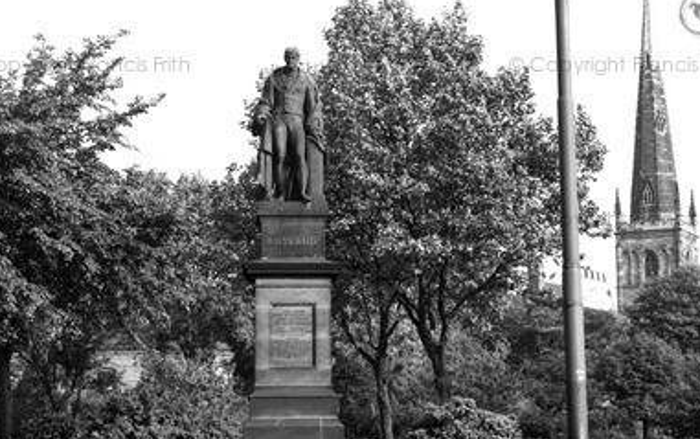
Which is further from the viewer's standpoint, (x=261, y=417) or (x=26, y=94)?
(x=26, y=94)

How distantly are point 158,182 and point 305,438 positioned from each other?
1475 cm

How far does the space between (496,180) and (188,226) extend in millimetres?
9829

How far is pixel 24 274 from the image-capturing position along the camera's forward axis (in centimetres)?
3046

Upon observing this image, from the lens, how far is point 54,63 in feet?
102

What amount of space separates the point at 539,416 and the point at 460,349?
37.8ft

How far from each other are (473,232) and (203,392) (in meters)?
12.6

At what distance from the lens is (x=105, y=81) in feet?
103

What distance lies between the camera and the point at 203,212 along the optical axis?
46702 mm

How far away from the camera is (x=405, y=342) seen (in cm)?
6261

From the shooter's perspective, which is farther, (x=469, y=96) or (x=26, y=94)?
(x=469, y=96)

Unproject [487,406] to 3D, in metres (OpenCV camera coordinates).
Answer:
(6.08, 8.27, 56.47)

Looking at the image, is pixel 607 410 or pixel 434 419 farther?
pixel 607 410

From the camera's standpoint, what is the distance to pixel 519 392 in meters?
61.7

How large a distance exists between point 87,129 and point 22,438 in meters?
8.62

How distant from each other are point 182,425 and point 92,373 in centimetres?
3738

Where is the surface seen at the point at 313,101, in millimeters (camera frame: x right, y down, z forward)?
(-676, -2167, 23648)

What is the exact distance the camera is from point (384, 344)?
44.3 meters

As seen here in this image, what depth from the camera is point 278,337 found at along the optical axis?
2225 centimetres

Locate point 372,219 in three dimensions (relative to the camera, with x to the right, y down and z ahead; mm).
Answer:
(660, 0, 38308)

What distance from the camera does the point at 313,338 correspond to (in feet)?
73.0

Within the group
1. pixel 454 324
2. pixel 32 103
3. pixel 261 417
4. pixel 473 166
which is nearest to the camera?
pixel 261 417

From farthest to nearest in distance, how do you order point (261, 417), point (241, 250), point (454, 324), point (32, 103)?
1. point (454, 324)
2. point (241, 250)
3. point (32, 103)
4. point (261, 417)
